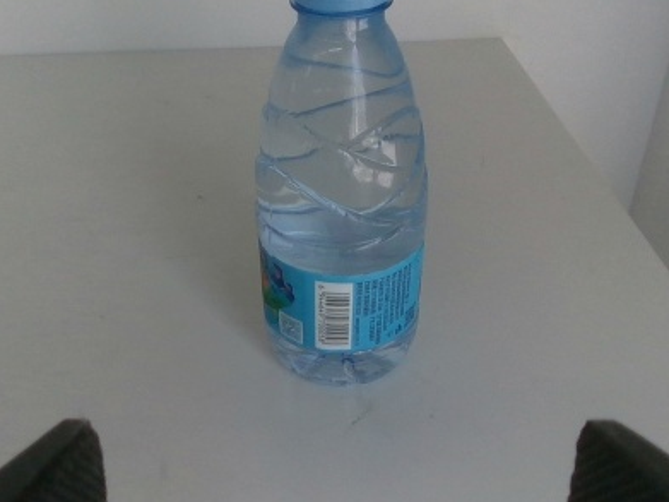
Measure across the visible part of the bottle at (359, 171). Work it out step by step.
True span ≈ 6.1 cm
Opposite edges: (255, 171), (425, 171)
Span in the image = 425 − 255 = 170 px
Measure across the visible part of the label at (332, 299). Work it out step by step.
True span ≈ 6.0 cm
Opposite edges: (264, 300), (418, 298)
Span in the image = √((418 − 264)² + (300 − 298)²) = 154 px
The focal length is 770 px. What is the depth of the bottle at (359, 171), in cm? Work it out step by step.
Depth = focal length × true span ÷ span in the image = 770 × 6.1 ÷ 170 = 27.6 cm
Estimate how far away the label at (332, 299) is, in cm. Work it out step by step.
Depth = focal length × true span ÷ span in the image = 770 × 6.0 ÷ 154 = 30.0 cm
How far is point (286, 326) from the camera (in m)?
0.303
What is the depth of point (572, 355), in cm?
34.0
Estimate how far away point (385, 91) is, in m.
0.253
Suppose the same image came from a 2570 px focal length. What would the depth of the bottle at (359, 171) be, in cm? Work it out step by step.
Depth = focal length × true span ÷ span in the image = 2570 × 6.1 ÷ 170 = 92.2 cm
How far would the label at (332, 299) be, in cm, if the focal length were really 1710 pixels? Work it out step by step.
Depth = focal length × true span ÷ span in the image = 1710 × 6.0 ÷ 154 = 66.6 cm
